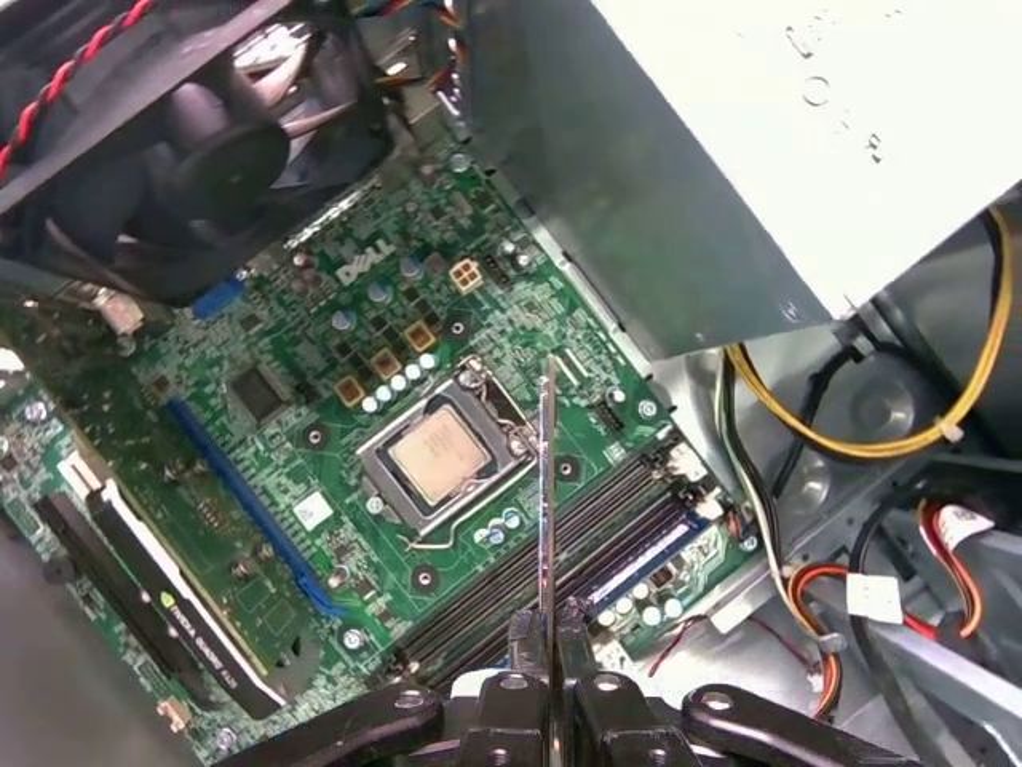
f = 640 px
How wide does the hand have to open to take the processor socket near (463, 443)? I need it in cm. Digits only. 5
Give me the range from the camera to the processor socket near (463, 443). I need it in cm. Digits only. 26
What's the overall length of the processor socket near (463, 443)? I need it in cm. Digits only. 7
